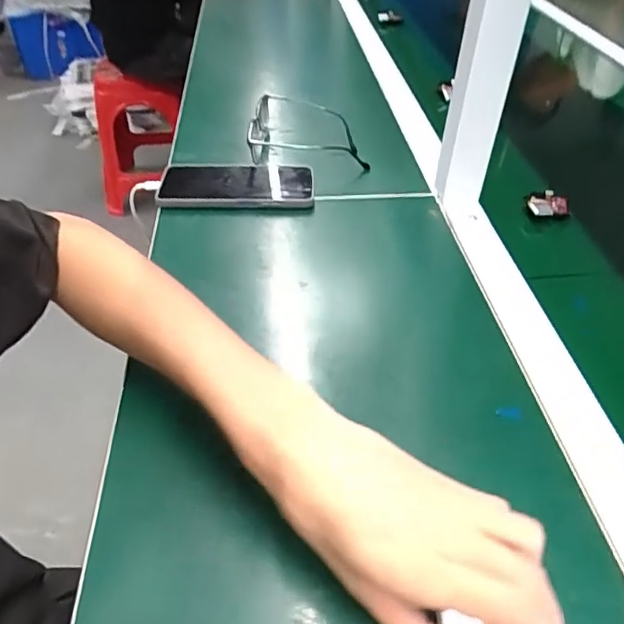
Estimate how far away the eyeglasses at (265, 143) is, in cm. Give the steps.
Edges: (251, 156), (370, 165)
Actual span ≈ 14.8 cm
Span in the image = √((370 − 251)² + (165 − 156)²) = 119 px
Focal length ≈ 550 px
Distance from the camera = focal length × actual span / span in the image = 550 × 14.8 / 119 = 68.4 cm
